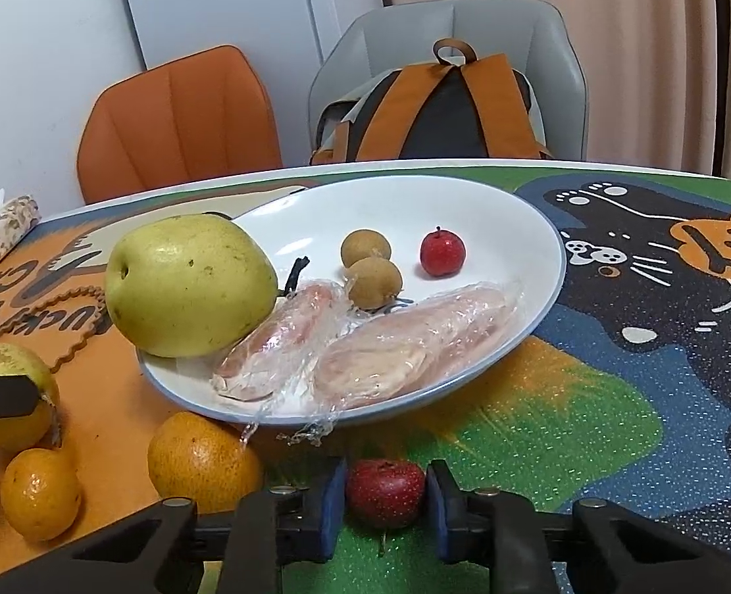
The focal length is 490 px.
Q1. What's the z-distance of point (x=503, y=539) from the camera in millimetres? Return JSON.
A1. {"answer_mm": 75}

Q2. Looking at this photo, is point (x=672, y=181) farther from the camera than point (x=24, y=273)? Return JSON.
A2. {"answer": false}

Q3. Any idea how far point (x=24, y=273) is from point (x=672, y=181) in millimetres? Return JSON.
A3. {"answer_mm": 660}

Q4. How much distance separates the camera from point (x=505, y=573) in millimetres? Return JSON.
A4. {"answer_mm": 64}

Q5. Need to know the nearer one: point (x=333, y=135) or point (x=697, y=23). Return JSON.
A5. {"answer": "point (x=333, y=135)"}

